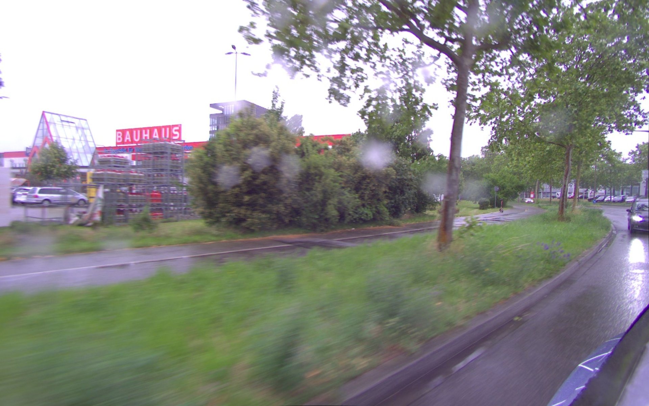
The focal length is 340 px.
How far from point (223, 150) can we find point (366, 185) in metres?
6.43

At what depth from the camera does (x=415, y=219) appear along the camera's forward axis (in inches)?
726

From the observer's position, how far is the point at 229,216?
10923 mm

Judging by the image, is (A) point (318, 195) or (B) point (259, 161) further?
(A) point (318, 195)

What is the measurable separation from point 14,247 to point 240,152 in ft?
21.0

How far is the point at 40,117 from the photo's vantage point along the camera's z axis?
61364 mm

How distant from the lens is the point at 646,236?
13.9 m

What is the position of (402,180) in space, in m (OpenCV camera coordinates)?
(4.24, -0.91, 17.31)

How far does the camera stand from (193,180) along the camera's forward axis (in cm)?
1138

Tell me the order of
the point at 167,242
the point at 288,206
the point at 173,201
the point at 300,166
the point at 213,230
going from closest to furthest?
the point at 167,242
the point at 213,230
the point at 288,206
the point at 300,166
the point at 173,201

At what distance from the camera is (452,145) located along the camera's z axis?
710 cm

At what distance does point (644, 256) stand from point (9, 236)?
16161 mm

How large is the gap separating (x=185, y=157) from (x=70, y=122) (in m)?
70.4

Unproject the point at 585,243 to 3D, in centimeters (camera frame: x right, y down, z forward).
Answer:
(773, 125, 976)

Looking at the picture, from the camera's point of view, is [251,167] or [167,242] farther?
[251,167]

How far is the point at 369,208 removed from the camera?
590 inches

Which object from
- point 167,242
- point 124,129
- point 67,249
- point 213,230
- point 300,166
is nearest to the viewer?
point 67,249

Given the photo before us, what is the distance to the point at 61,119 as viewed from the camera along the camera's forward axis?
208 ft

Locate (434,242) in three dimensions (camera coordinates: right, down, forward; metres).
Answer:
(2.46, 0.89, 7.24)

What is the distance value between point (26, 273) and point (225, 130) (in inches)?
275

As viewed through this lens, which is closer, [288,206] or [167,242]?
[167,242]

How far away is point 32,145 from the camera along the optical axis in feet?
206

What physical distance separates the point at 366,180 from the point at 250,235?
6.17 m
